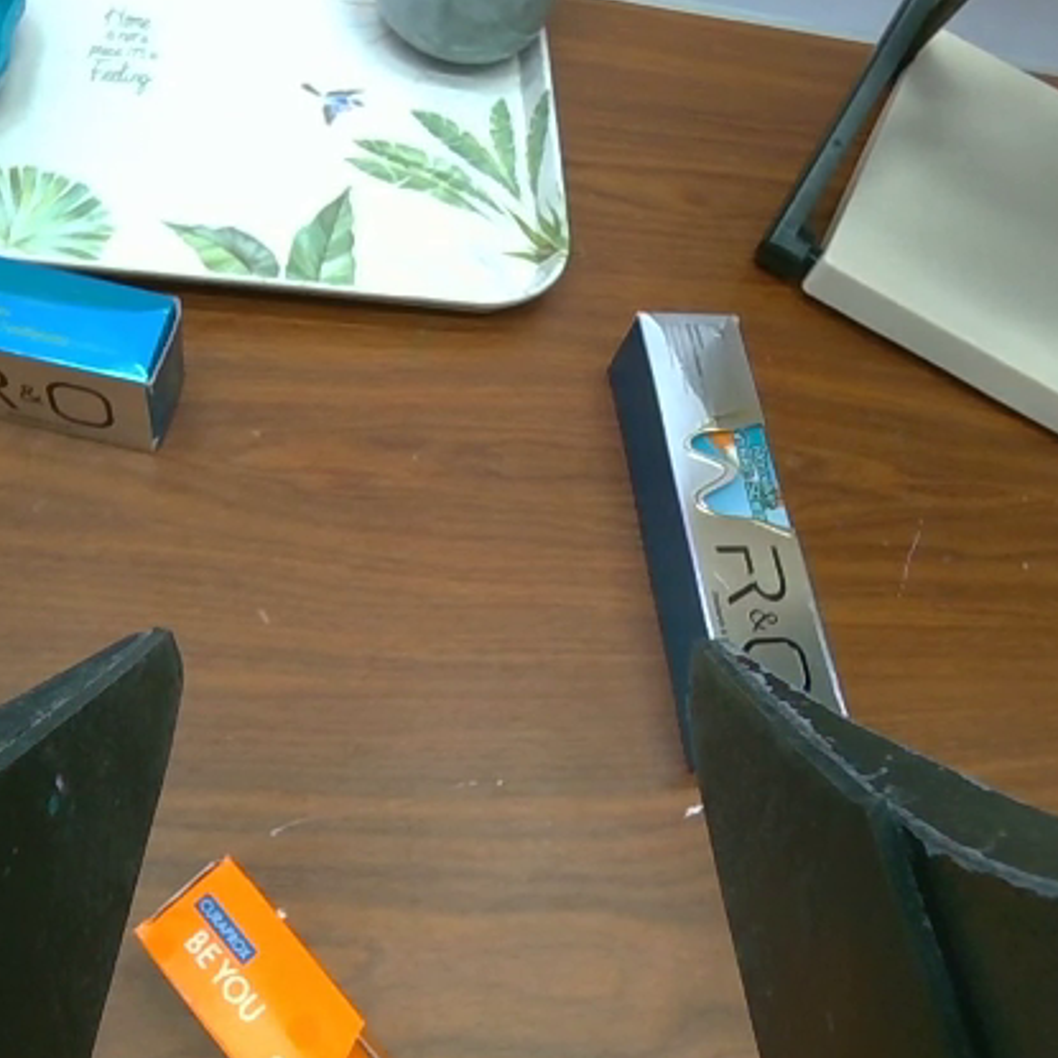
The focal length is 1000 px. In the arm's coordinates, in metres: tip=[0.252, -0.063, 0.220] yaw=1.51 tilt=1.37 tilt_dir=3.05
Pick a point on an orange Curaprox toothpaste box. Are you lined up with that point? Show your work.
Orange Curaprox toothpaste box: at (251, 980)
Where the gripper would land if lowered straight down: (336, 887)
Gap right in the image ~ -0.024 m
Gap up in the image ~ -0.032 m
Image right, in the arm's axes = (cos(yaw), sin(yaw)) = (cos(1.51), sin(1.51)) = (0.061, 0.998)
Image up, in the arm's axes = (-sin(yaw), cos(yaw)) = (-0.998, 0.061)
Move = gap right * image right + gap up * image up = -0.024 * (0.061, 0.998) + (-0.032) * (-0.998, 0.061) = (0.030, -0.026) m
Target = tip + move = (0.252, -0.063) + (0.030, -0.026) = (0.282, -0.089) m
Length of the move = sqrt(0.030**2 + (-0.026)**2) = 0.040 m
Lined up (within 0.02 m)? 0.040 >= 0.02, so no
